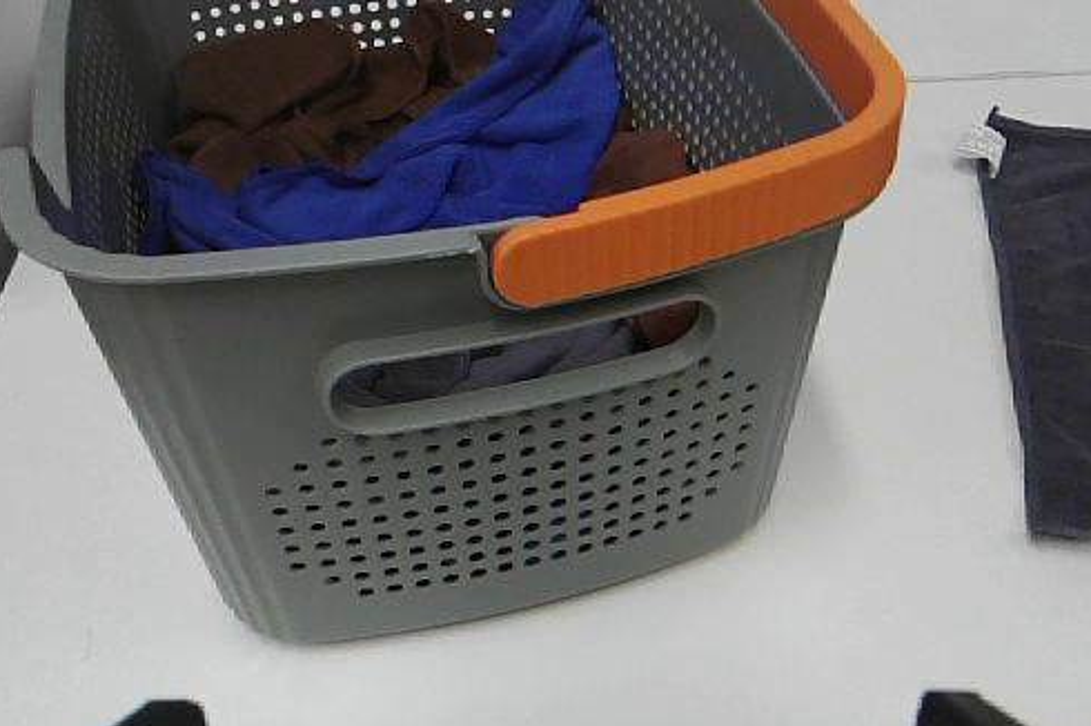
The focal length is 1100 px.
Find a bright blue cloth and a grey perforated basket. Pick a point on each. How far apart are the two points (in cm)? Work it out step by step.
Bright blue cloth: pixel (513, 145), depth ≈ 57.1 cm
Grey perforated basket: pixel (346, 522), depth ≈ 36.4 cm
Difference across the image ≈ 19.4 cm
Depth difference = 57.1 - 36.4 = 20.7 cm
Distance = √(difference across the image² + depth difference²) = √(19.4² + 20.7²) = 28.4 cm
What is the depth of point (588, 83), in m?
0.559
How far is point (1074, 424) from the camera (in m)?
0.500
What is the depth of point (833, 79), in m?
0.365
